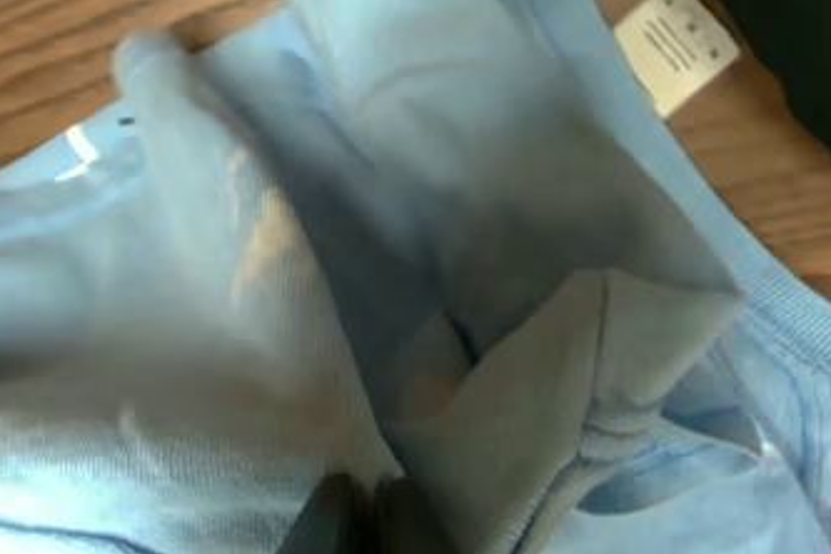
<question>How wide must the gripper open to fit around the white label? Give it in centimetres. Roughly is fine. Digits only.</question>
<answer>2</answer>
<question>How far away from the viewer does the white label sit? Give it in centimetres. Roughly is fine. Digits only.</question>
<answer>20</answer>
